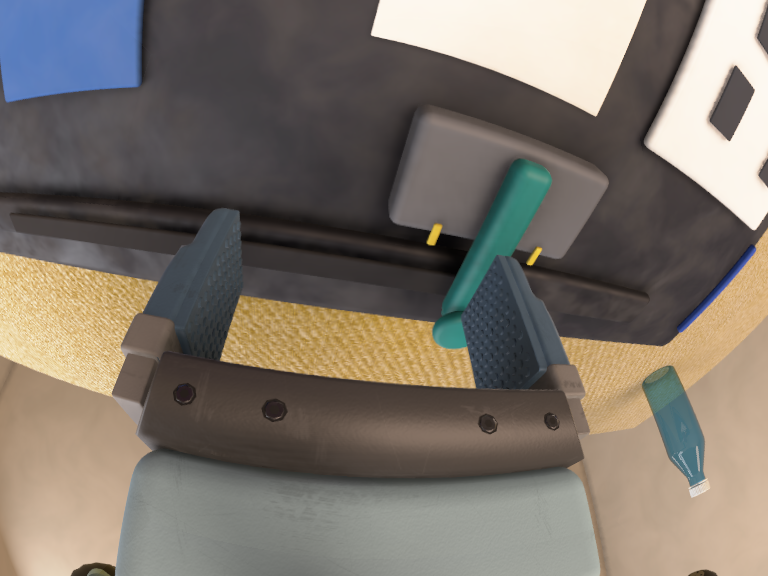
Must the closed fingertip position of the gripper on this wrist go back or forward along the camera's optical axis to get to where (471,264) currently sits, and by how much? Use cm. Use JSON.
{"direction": "forward", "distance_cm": 2.7}

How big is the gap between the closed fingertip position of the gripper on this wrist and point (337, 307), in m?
0.097

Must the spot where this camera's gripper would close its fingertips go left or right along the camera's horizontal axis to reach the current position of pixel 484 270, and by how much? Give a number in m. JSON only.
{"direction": "right", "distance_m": 0.054}

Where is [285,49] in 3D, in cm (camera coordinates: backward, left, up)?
(-11.2, 3.9, 9.6)

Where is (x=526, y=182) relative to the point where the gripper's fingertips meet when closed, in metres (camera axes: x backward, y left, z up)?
(0.007, -0.064, 0.035)

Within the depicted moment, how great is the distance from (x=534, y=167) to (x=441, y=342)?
10.2 centimetres

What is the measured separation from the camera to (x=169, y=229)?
0.516 ft

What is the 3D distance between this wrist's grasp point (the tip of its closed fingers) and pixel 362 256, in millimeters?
47

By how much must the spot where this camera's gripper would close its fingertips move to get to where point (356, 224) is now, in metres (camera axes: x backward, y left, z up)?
(-0.045, 0.007, 0.026)

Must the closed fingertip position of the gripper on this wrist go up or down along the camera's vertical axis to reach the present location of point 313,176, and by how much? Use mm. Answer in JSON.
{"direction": "up", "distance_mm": 46}

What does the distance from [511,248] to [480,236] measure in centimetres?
1.5

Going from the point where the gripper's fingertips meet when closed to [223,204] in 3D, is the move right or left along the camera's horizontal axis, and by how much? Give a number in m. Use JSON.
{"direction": "left", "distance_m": 0.076}

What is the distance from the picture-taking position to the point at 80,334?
12.55 inches

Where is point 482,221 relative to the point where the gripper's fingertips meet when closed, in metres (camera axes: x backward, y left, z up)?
(-0.022, -0.053, 0.024)

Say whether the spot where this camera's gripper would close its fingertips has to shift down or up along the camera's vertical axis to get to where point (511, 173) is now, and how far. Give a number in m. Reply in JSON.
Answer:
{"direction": "up", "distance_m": 0.039}

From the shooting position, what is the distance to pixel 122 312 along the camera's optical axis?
0.290 metres

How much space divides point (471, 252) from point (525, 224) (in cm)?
3.0

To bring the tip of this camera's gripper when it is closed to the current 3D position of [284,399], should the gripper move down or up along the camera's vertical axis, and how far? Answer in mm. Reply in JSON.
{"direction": "down", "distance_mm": 28}

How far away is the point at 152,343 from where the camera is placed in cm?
6.5

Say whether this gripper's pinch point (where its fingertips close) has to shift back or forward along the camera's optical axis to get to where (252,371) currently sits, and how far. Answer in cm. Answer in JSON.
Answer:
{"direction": "back", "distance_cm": 6.8}
